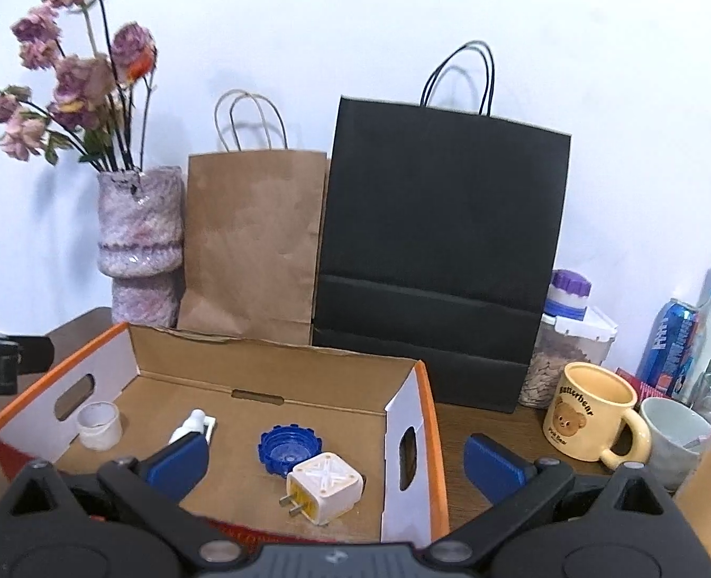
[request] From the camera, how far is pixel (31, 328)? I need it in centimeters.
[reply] 71.1cm
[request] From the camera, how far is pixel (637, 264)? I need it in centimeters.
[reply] 46.8cm
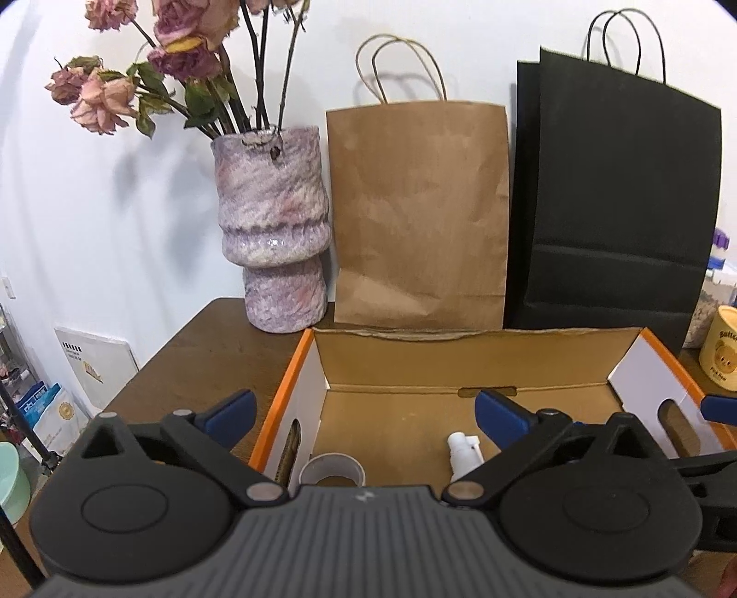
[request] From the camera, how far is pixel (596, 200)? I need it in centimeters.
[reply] 27.2cm
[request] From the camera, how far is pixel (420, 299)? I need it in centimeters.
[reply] 39.2cm
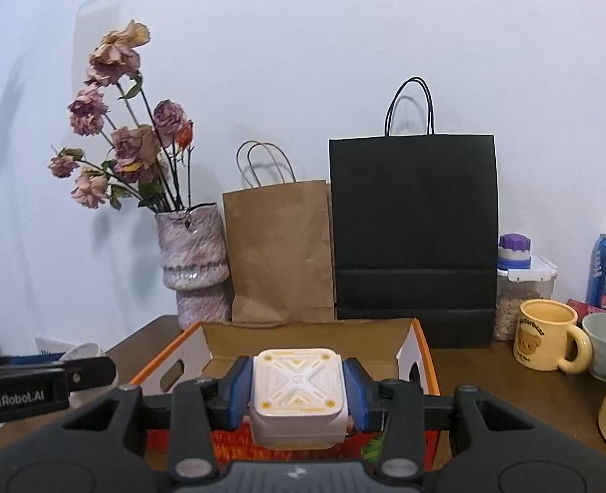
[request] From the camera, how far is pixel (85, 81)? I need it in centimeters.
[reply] 47.5cm
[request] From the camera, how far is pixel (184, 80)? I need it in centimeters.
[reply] 66.3cm
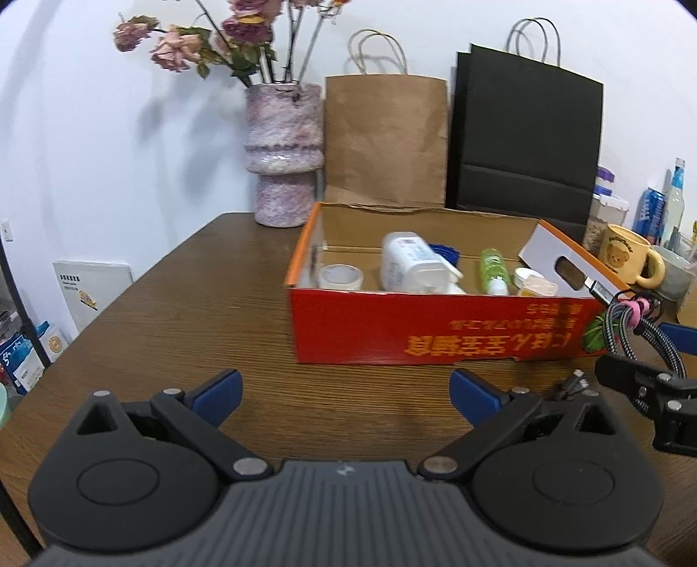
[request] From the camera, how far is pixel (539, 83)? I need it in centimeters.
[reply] 36.2cm
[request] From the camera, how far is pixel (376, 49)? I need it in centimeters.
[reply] 45.9cm
